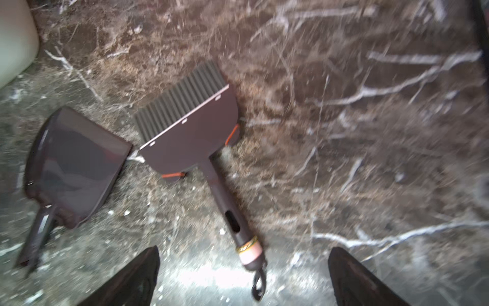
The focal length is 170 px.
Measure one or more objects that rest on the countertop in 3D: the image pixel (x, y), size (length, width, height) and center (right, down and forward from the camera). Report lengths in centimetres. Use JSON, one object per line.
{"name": "brown dustpan", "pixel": [181, 130], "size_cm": [28.1, 15.4, 2.6], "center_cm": [-4.1, 2.6, 22.5]}

